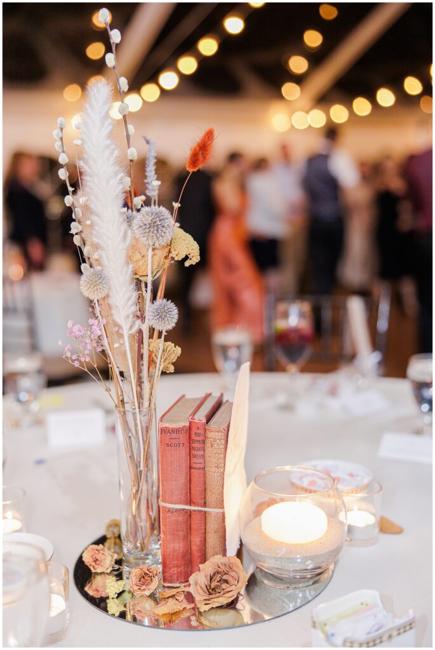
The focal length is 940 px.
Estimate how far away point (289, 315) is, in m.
1.780
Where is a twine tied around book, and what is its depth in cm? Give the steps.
Position in the image: (190, 508)
Edges: (159, 504), (224, 511)
Apparent size = sqrt((224 - 159)^2 + (511 - 504)^2) = 65 px
Actual size: about 7.2 cm
Depth = focal length * actual size / apparent size = 940 * 7.2 / 65 = 104.1 cm
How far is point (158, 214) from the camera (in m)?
0.955
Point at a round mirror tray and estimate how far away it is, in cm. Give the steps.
Position in the image: (191, 619)
Edges: (84, 598), (312, 600)
Apparent size = sqrt((312 - 84)^2 + (600 - 598)^2) = 228 px
Actual size: about 24.6 cm
Depth = focal length * actual size / apparent size = 940 * 24.6 / 228 = 101.4 cm
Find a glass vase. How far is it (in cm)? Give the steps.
Position in the image: (138, 487)
Edges: (134, 409), (141, 563)
Apparent size = sqrt((141 - 134)^2 + (563 - 409)^2) = 154 px
Actual size: about 17.0 cm
Depth = focal length * actual size / apparent size = 940 * 17.0 / 154 = 103.8 cm
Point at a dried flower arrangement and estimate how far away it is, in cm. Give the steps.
Position in the image: (124, 266)
Edges: (104, 8), (143, 546)
Apparent size = sqrt((143 - 104)^2 + (546 - 8)^2) = 539 px
Actual size: about 56.2 cm
Depth = focal length * actual size / apparent size = 940 * 56.2 / 539 = 98.0 cm
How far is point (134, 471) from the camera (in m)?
1.032
